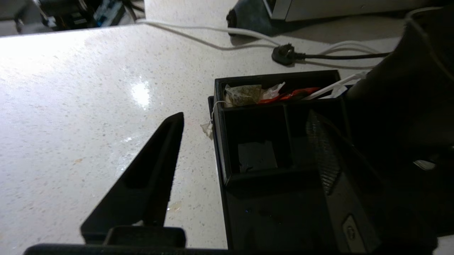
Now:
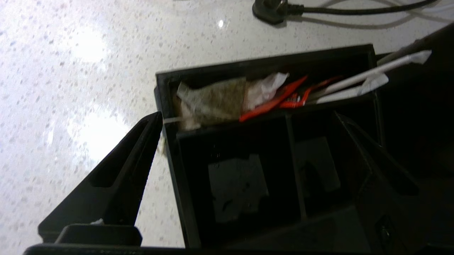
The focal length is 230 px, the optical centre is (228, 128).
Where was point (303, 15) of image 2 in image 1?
[306, 59]
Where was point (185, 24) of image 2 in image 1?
[228, 64]
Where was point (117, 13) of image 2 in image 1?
[189, 57]
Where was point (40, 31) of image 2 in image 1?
[147, 66]
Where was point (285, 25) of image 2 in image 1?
[293, 66]
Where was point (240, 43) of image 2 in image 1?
hidden
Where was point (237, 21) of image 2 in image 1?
[261, 62]
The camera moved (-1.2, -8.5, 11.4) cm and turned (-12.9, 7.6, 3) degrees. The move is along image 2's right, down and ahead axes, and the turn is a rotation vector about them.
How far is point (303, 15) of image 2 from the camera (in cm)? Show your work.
Match in image 1: (306, 59)
Lens distortion: small
Without the rotation = (306, 59) rotated by (12.9, -7.6, -3) degrees = (274, -2)
Disparity in x = 274 - 303 = -29 px
Pixels from centre = 274 - 228 = 46 px
Depth = (focal length · move right - pixels from centre · move ahead) / disparity = (230 · (-1.2) - 46 · 11.4) / (-29) = (-276 - 524.4) / (-29) = -800.4 / (-29) = 27.6 cm
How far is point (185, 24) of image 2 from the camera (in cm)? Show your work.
Match in image 1: (228, 64)
Lens distortion: small
Without the rotation = (228, 64) rotated by (12.9, -7.6, -3) degrees = (191, 3)
Disparity in y = 3 - 24 = -21 px
Pixels from centre = 3 - 128 = -125 px
Depth = (focal length · move down - pixels from centre · move ahead) / disparity = (230 · (-8.5) - (-125) · 11.4) / (-21) = (-1955 - (-1425)) / (-21) = -530 / (-21) = 25.2 cm
